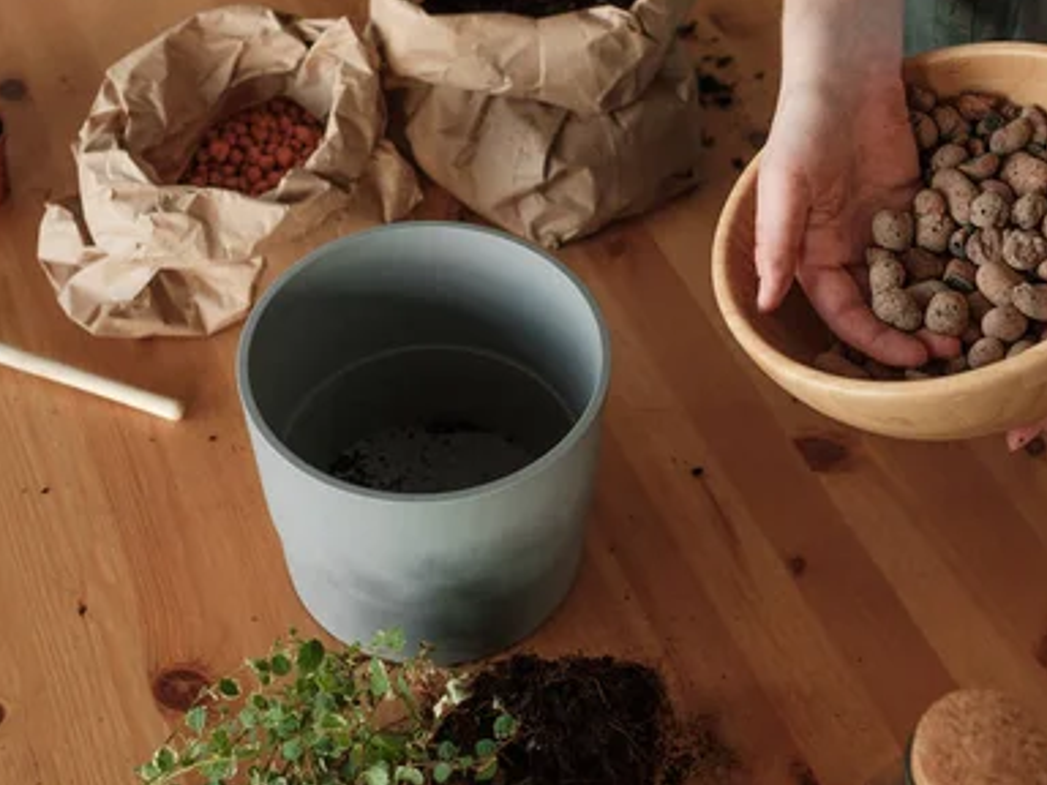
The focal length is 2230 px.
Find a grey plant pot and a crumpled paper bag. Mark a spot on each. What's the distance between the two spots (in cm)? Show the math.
Grey plant pot: pixel (423, 535), depth: about 108.9 cm
Crumpled paper bag: pixel (211, 230), depth: about 127.9 cm
Difference across the image: about 20.8 cm
Depth difference = 127.9 - 108.9 = 19.0 cm
Distance = sqrt(difference across the image^2 + depth difference^2) = sqrt(20.8^2 + 19.0^2) = 28.2 cm
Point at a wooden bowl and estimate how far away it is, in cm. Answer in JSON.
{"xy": [1007, 377], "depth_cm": 106.9}
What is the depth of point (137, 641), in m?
1.197
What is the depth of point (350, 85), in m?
1.321
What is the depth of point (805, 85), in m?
1.229
